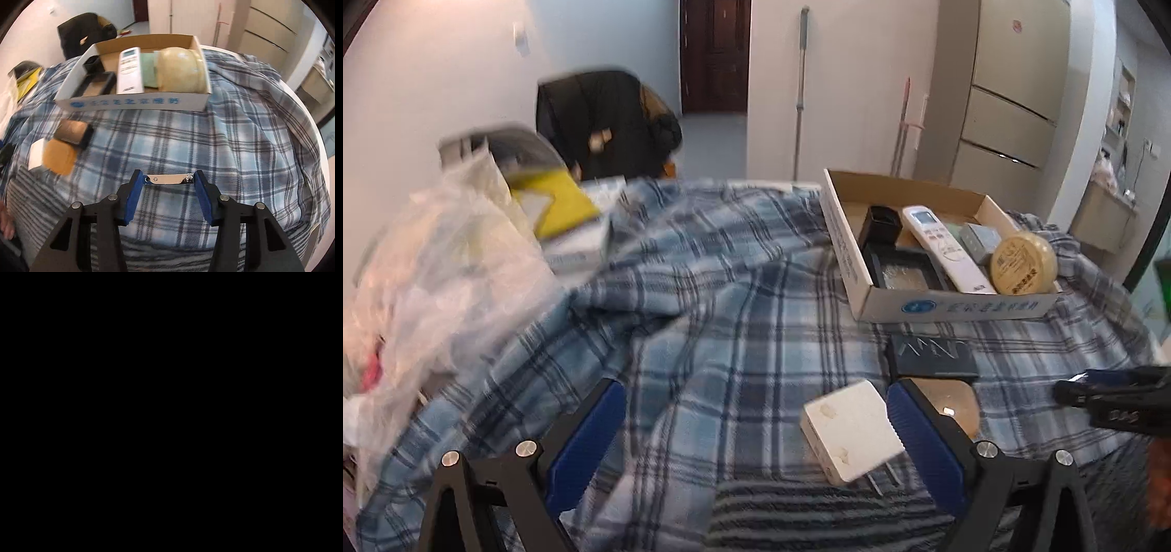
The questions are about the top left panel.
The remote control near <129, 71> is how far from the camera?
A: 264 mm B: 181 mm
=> B
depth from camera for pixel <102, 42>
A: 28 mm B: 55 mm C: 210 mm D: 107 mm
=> C
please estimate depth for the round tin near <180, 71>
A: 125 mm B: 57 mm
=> A
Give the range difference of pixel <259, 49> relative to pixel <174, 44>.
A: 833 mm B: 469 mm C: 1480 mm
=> B
